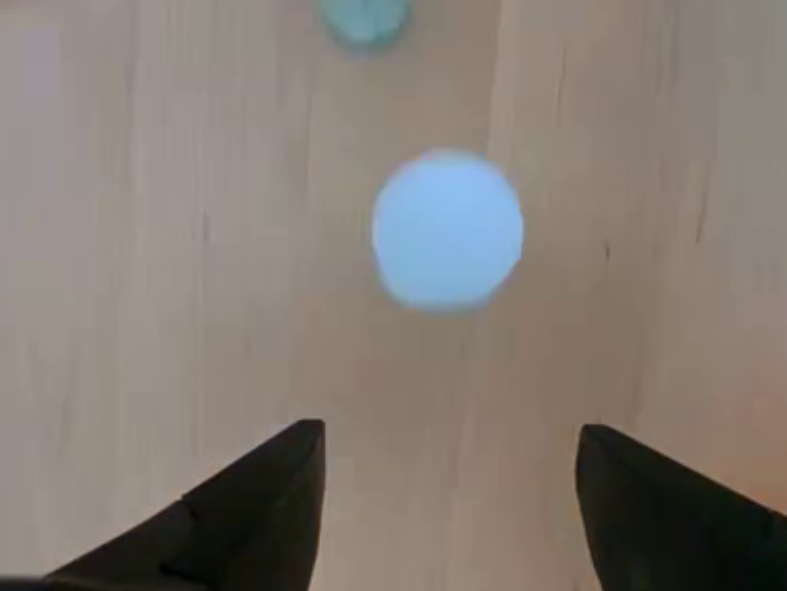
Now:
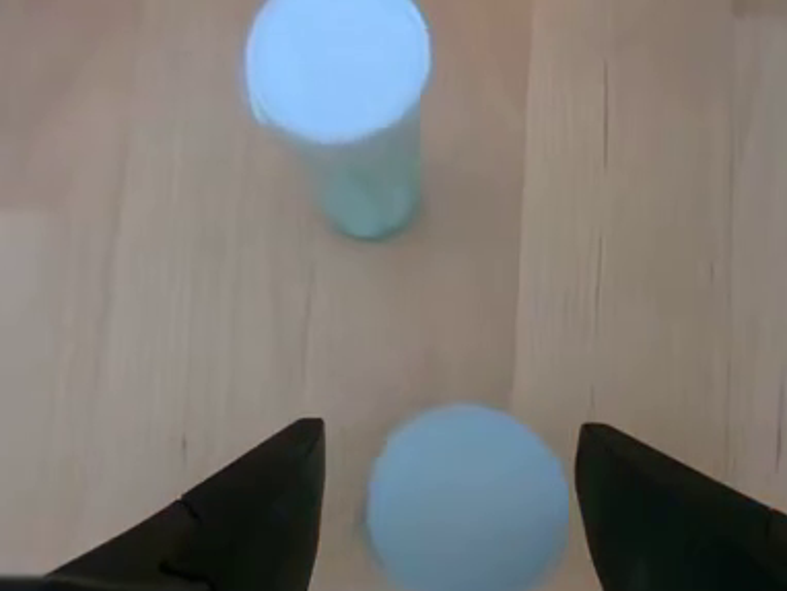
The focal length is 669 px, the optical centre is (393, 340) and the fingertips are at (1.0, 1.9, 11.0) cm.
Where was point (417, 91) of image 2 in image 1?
out of view
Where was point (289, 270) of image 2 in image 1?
[294, 73]
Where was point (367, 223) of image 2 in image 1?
[364, 26]
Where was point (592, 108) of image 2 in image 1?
out of view
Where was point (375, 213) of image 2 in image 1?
[371, 15]
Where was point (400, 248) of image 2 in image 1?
[392, 55]
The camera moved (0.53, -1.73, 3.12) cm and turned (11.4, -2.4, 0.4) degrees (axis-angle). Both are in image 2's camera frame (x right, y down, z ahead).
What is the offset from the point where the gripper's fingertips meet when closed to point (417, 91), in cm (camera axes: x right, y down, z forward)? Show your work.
Same point in image 1: out of view, so can't triangulate
Estimated depth ≈ 9.8 cm
Right of the camera = (x − centre x) × depth ÷ focal length = (417 − 393) × 9.8 ÷ 669 = 0.4 cm
Down from the camera = (y − centre y) × depth ÷ focal length = (91 − 340) × 9.8 ÷ 669 = -3.6 cm
From the fingertips = (right, down, depth) − fingertips = (0.4, -3.6, 9.8) − (1.0, 1.9, 11.0) = (-0.6, -5.5, -1.2) cm
Between the fingers? no
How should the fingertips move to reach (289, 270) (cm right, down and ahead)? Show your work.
Same point in image 1: (294, 73)
Lens distortion: small
Without the rotation = (294, 73) rotated by (-11.4, 2.4, -0.4) degrees = (326, 219)
Shift in y = 219 − 270 = -51 px
Pixels from centre = 219 − 340 = -121 px
Depth = (focal length × move down − pixels from centre × move ahead) ÷ shift = (669 × (-1.73) − (-121) × 3.12) ÷ (-51) = (-1157.37 − (-377.52)) ÷ (-51) = -779.85 ÷ (-51) = 15.3 cm
Right of the camera = (x − centre x) × depth ÷ focal length = (289 − 393) × 15.3 ÷ 669 = -2.4 cm
Down from the camera = (y − centre y) × depth ÷ focal length = (270 − 340) × 15.3 ÷ 669 = -1.6 cm
From the fingertips = (right, down, depth) − fingertips = (-2.4, -1.6, 15.3) − (1.0, 1.9, 11.0) = (-3.4, -3.5, 4.3) cm
Between the fingers? no
